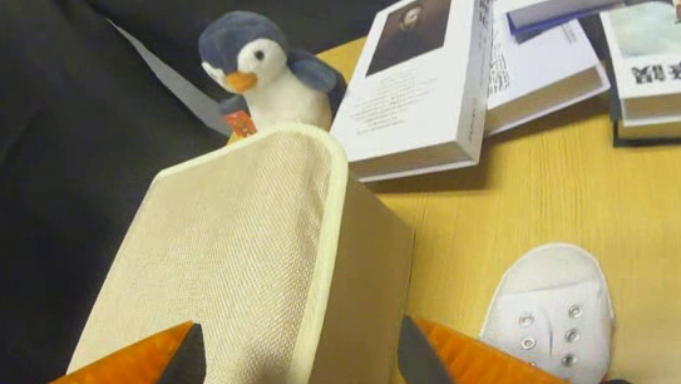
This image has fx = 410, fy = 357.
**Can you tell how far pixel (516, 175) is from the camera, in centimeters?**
34.6 centimeters

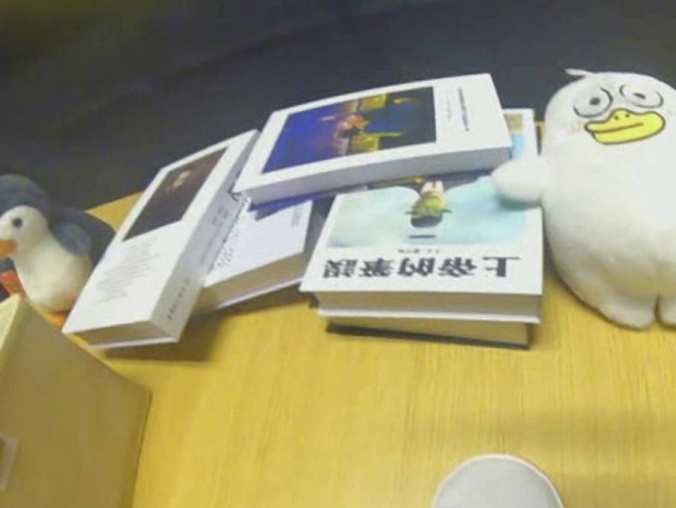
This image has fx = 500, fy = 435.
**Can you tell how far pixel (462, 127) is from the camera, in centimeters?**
39.9 centimeters

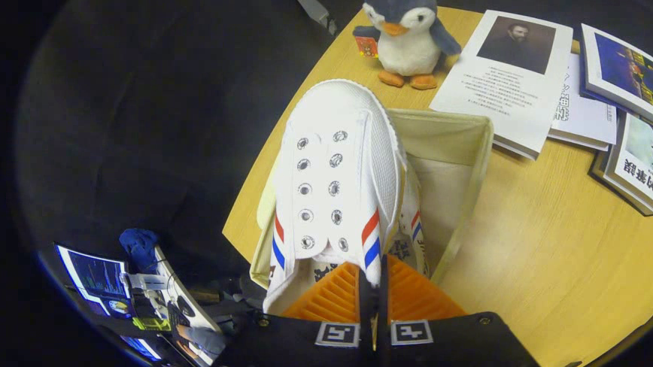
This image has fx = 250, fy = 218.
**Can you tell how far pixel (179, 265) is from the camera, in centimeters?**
96.6 centimeters

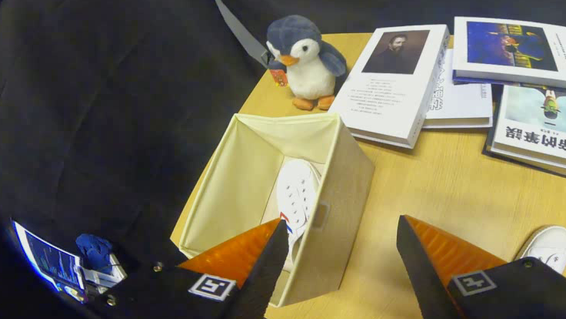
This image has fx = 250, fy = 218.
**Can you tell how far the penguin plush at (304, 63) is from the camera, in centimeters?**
44.1 centimeters

